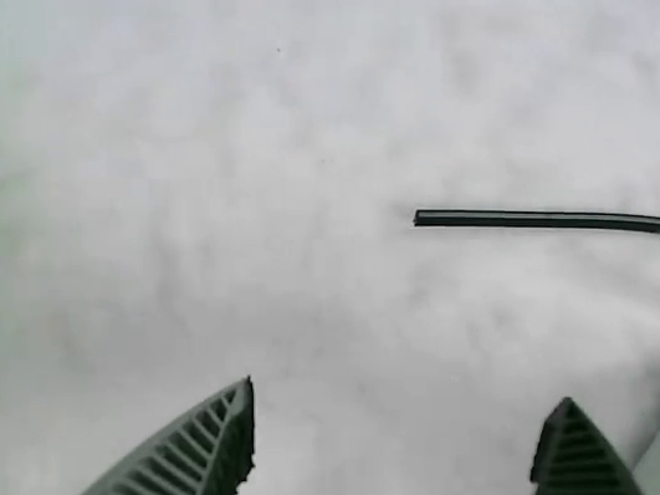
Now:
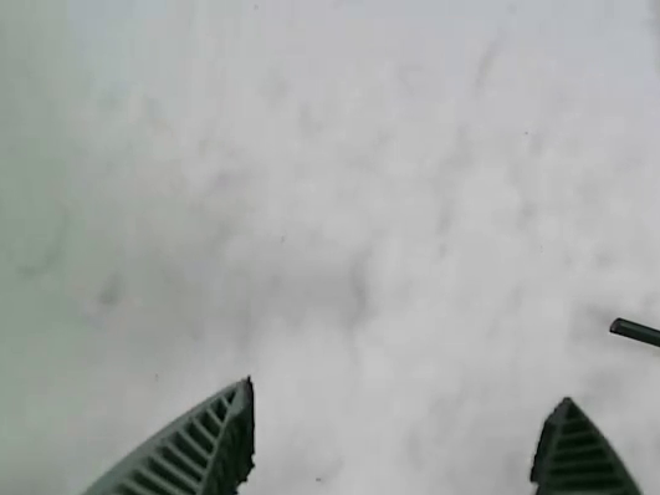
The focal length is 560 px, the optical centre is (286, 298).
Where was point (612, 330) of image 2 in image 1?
[415, 223]
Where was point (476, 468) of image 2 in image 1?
[326, 393]
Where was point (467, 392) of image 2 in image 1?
[298, 324]
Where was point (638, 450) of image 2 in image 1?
[475, 331]
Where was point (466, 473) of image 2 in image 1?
[318, 401]
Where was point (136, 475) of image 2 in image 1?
on the gripper
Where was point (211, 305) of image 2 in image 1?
[26, 313]
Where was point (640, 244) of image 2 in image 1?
[425, 129]
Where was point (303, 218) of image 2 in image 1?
[90, 199]
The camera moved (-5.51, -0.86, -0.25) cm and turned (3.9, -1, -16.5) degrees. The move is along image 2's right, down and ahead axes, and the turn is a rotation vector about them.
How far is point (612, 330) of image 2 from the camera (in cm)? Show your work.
Match in image 1: (415, 223)
Lens distortion: small
Without the rotation = (415, 223) rotated by (-3.9, 1, 16.5) degrees = (435, 302)
Disparity in x = 435 - 612 = -177 px
Pixels from centre = 435 - 286 = 149 px
Depth = (focal length * move right - pixels from centre * move ahead) / disparity = (560 * (-5.51) - 149 * (-0.25)) / (-177) = (-3085.6 - (-37.25)) / (-177) = -3048.35 / (-177) = 17.2 cm
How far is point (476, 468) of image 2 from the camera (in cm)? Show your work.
Match in image 1: (326, 393)
Lens distortion: small
Without the rotation = (326, 393) rotated by (-3.9, 1, 16.5) degrees = (302, 441)
Disparity in x = 302 - 476 = -174 px
Pixels from centre = 302 - 286 = 16 px
Depth = (focal length * move right - pixels from centre * move ahead) / disparity = (560 * (-5.51) - 16 * (-0.25)) / (-174) = (-3085.6 - (-4)) / (-174) = -3081.6 / (-174) = 17.7 cm
